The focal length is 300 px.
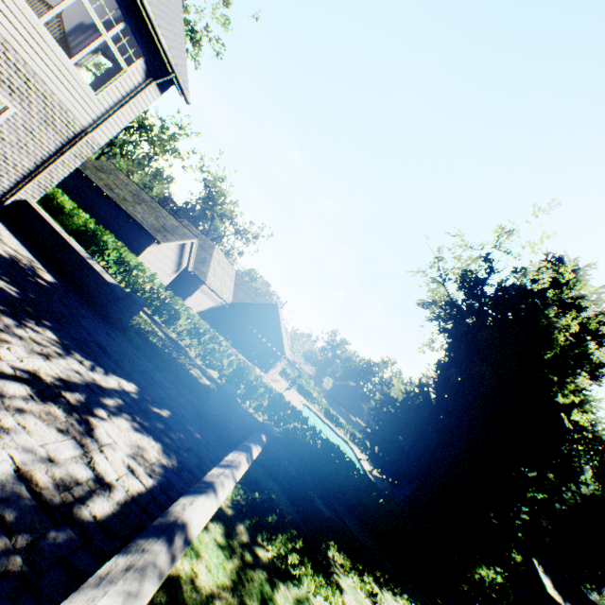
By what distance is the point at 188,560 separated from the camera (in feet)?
12.0

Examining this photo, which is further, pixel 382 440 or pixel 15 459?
pixel 382 440

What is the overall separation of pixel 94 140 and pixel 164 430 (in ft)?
30.7

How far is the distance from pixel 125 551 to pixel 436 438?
22.9 metres

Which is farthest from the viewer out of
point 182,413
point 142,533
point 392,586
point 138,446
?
point 392,586

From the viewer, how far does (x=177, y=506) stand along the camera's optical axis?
2.87 metres

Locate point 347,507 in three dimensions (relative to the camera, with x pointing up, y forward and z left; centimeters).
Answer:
(-1024, 1513, -225)

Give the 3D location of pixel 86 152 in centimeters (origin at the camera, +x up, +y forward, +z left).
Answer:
(476, 961, 686)

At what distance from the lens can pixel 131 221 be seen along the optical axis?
2248 cm

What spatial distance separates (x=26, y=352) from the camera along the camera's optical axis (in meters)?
4.51

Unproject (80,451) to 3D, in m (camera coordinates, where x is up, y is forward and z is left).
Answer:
(-1.82, 3.71, 2.72)

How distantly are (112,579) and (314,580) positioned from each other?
490 cm

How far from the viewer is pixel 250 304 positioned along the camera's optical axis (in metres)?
40.9

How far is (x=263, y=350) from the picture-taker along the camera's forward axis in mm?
39250

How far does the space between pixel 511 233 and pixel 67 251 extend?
20564 millimetres

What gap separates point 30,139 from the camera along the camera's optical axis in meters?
8.28

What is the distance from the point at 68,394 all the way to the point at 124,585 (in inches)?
138

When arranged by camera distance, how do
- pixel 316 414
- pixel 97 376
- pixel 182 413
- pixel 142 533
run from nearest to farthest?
pixel 142 533, pixel 97 376, pixel 182 413, pixel 316 414

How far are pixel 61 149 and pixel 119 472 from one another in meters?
9.74

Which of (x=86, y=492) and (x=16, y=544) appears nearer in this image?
(x=16, y=544)

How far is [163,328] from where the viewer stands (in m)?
17.0

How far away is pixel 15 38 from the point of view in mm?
6859

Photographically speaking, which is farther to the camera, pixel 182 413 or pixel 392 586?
pixel 392 586
